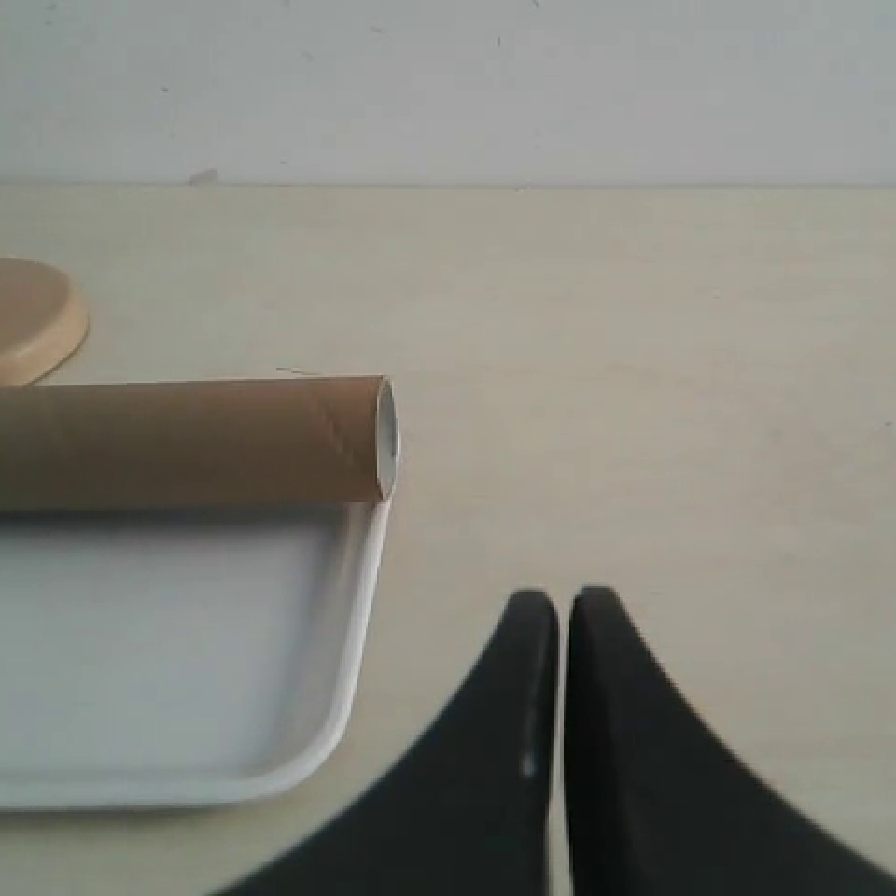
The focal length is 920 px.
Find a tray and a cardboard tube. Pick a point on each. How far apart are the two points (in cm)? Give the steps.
Tray: pixel (170, 658), depth ≈ 32.7 cm
Cardboard tube: pixel (241, 443), depth ≈ 34.3 cm
Gap across the image ≈ 7.7 cm
Depth gap = 34.3 - 32.7 = 1.6 cm
Total distance = √(gap across the image² + depth gap²) = √(7.7² + 1.6²) = 7.9 cm
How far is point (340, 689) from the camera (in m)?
0.310
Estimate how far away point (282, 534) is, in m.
0.376
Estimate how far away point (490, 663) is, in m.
0.095
